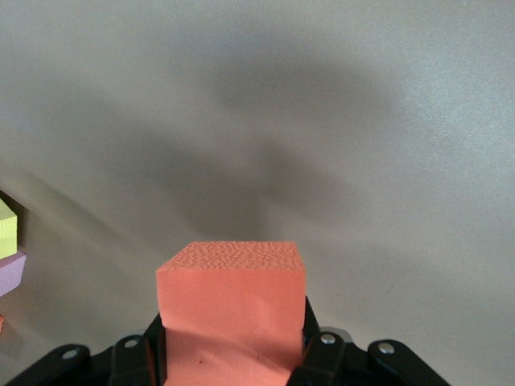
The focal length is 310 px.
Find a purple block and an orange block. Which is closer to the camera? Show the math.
Purple block: at (13, 271), depth ≈ 38.0 cm
Orange block: at (231, 297), depth ≈ 12.0 cm
Depths: 12.0 < 38.0
Closer to the camera: orange block
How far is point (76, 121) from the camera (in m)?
0.29
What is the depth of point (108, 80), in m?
0.27
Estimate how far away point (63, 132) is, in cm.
30.5
